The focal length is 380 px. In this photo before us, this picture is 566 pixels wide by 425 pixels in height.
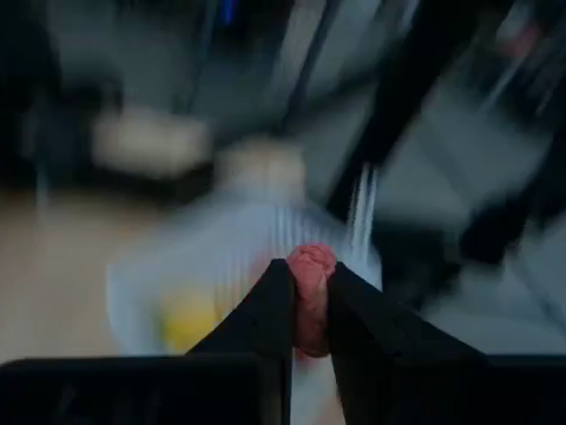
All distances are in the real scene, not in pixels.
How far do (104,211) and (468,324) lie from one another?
1.72 meters

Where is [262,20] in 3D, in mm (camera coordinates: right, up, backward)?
(-147, 1354, -2696)

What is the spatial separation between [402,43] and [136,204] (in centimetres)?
30.6

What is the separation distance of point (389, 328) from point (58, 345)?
0.30 m

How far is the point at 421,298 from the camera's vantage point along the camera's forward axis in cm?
54.9

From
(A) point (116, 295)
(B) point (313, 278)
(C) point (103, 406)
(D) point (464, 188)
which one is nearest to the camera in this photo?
(C) point (103, 406)

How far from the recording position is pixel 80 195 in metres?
0.40

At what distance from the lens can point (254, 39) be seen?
2777 mm

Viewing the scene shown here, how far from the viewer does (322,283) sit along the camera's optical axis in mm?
93

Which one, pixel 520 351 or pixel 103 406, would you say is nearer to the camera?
pixel 103 406

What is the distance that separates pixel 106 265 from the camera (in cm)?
34.7

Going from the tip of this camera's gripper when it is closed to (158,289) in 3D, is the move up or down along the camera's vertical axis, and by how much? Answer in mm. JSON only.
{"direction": "down", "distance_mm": 42}

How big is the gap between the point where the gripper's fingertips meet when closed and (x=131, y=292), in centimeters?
20.0

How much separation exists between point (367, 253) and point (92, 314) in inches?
9.46

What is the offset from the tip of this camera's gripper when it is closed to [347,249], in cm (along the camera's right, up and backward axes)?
(5.3, -1.5, -25.2)

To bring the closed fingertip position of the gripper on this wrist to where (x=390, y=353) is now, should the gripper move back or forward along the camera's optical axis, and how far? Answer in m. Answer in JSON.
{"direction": "back", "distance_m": 0.051}

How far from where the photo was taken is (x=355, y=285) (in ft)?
0.29

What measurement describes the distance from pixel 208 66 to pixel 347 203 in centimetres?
239.5

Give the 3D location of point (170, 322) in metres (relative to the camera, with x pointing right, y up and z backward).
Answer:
(-0.084, -0.082, -0.281)

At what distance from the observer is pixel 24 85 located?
1.112 ft

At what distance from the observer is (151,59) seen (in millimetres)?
2320

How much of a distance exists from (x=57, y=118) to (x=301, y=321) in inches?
15.96

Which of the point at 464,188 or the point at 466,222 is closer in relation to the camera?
the point at 466,222

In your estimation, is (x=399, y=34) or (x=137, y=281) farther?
(x=399, y=34)

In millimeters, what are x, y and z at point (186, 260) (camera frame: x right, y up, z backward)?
(-81, -40, -320)

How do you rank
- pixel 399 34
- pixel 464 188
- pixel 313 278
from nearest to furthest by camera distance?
1. pixel 313 278
2. pixel 399 34
3. pixel 464 188

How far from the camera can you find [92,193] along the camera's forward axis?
15.88 inches
